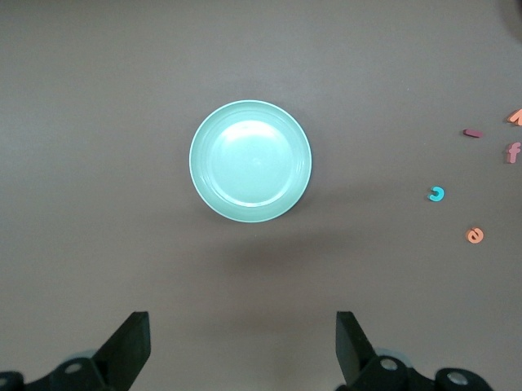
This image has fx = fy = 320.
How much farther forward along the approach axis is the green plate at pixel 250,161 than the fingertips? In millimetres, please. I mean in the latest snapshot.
About 370 millimetres
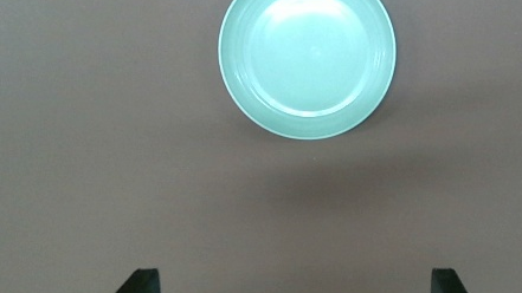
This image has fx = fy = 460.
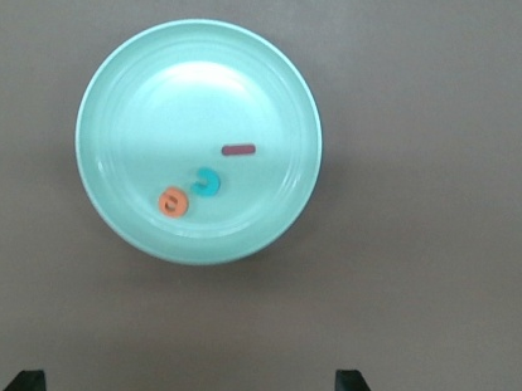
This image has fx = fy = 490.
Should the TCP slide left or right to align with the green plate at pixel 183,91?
Left
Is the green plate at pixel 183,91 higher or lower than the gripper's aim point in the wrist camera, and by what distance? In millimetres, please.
127 millimetres up
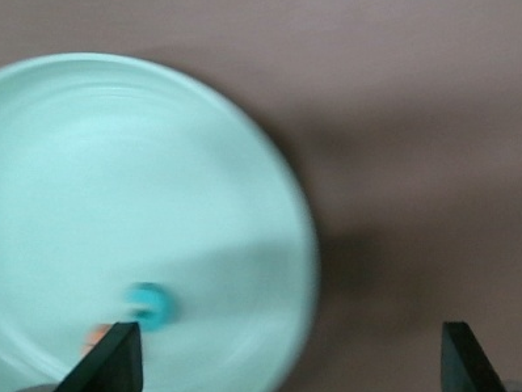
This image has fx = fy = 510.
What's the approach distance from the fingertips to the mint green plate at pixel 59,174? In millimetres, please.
About 86 millimetres
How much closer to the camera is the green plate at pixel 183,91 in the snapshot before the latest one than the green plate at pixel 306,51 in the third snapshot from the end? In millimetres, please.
128 millimetres
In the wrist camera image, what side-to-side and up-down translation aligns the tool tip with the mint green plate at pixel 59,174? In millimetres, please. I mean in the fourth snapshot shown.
119 millimetres to the left / 38 millimetres up
